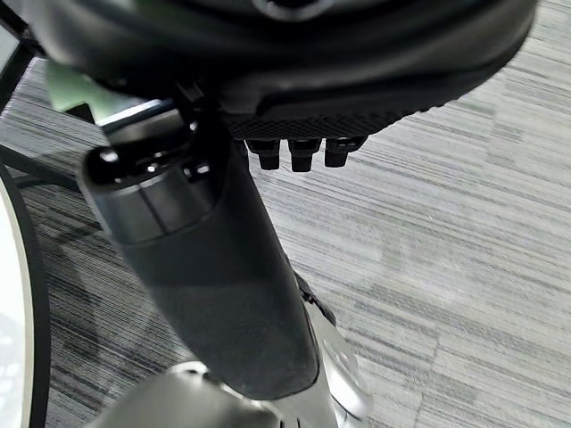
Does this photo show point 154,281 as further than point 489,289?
No

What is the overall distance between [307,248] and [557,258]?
51.7 cm

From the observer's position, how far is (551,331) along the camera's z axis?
529mm

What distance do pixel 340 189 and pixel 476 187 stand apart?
301mm

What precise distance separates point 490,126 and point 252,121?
0.78 metres

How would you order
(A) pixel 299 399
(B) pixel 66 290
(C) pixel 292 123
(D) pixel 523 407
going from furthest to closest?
(B) pixel 66 290 → (D) pixel 523 407 → (A) pixel 299 399 → (C) pixel 292 123

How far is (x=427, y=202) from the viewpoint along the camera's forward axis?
2.014 ft

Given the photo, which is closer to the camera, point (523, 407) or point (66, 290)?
point (523, 407)

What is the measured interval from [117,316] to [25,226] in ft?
1.24

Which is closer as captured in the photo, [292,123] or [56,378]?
[292,123]

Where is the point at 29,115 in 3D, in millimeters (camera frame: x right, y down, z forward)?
(-765, -323, 801)

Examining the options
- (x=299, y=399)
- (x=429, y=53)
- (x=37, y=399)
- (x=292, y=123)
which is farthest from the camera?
(x=37, y=399)

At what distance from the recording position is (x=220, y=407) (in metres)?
0.15

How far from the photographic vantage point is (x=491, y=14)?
4.7 cm

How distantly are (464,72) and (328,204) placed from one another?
59.0 centimetres

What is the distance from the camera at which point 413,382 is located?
542 mm

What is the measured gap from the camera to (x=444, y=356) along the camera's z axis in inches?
21.46

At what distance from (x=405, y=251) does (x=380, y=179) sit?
0.582 ft

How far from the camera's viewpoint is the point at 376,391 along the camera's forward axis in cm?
54.6

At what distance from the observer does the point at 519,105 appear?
639 millimetres

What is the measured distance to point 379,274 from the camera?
594 mm

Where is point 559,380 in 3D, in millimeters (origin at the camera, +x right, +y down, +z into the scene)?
(533, 305, 508)

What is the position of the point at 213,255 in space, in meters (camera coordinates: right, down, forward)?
(-0.016, 0.007, 0.061)
